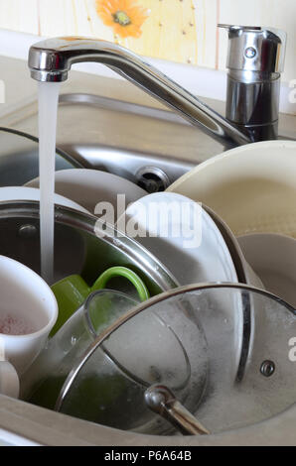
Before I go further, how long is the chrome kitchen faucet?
~23.6 centimetres
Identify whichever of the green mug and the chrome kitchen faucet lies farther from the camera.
The chrome kitchen faucet
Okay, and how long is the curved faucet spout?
~20.6 centimetres
